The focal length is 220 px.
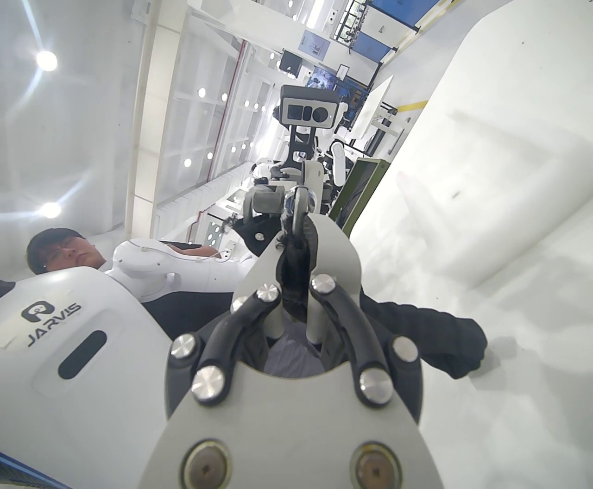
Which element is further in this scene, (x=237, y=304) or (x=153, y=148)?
(x=153, y=148)

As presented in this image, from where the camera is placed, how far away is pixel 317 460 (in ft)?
0.15

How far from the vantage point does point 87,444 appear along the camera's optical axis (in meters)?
0.23

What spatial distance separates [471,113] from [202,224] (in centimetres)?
593.7

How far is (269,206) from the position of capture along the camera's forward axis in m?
0.14

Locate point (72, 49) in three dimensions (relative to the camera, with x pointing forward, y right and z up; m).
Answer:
(2.517, -2.896, 2.434)

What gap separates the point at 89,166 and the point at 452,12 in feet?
18.00

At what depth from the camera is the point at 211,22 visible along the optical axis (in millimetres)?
3758

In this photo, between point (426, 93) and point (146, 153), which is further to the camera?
point (146, 153)

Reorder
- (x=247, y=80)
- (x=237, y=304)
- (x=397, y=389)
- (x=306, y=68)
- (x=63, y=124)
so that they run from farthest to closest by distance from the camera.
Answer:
(x=247, y=80) > (x=306, y=68) > (x=63, y=124) > (x=237, y=304) > (x=397, y=389)

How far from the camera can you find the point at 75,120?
293.7 centimetres

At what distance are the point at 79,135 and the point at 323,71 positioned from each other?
14.561 ft

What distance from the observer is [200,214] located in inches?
220.36

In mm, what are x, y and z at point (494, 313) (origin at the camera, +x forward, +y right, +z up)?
(206, 193, -75)

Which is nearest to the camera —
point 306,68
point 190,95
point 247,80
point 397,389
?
point 397,389

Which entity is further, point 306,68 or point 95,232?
point 306,68

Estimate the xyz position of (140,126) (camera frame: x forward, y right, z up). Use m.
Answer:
(3.789, -2.736, 1.945)

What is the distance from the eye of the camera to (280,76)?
17.850 ft

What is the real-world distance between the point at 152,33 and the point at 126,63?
630 mm

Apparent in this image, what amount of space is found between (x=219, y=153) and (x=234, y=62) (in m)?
2.16

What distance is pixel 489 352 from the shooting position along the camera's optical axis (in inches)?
7.69

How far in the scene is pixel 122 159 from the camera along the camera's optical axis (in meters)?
3.88

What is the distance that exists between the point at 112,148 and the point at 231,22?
304.8 centimetres
